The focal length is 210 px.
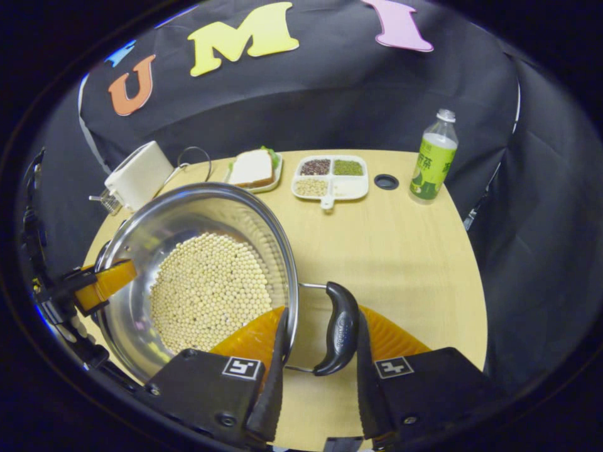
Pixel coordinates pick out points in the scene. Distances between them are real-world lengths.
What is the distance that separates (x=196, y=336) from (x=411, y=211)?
40.7 centimetres

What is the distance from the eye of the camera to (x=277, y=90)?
47.2cm

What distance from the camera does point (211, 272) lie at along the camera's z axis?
0.21 m

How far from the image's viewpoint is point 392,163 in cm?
44.8

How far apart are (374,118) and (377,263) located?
515 millimetres

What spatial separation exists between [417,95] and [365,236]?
534mm

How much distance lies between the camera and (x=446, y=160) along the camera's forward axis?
0.25m

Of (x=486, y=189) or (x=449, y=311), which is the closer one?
(x=449, y=311)

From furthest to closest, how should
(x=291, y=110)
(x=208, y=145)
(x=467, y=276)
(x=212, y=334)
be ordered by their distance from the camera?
(x=208, y=145) → (x=291, y=110) → (x=467, y=276) → (x=212, y=334)

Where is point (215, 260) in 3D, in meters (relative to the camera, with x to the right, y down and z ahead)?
(-0.100, 0.044, 0.217)

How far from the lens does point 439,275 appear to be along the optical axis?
255 millimetres

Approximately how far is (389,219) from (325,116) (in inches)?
16.87

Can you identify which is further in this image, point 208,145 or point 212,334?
point 208,145

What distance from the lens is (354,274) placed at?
0.949 feet

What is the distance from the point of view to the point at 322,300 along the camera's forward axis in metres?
0.27

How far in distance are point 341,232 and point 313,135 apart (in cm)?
43.3

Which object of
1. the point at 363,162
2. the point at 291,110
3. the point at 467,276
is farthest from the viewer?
the point at 291,110

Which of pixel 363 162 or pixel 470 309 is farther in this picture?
pixel 363 162

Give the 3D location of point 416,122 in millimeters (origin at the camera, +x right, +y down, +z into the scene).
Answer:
(360, -387, 492)

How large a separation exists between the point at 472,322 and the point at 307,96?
2.358ft

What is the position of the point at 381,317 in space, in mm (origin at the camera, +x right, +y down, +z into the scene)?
(51, 68, 112)

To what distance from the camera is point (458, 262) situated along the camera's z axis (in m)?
0.26

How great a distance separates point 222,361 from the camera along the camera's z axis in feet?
0.20
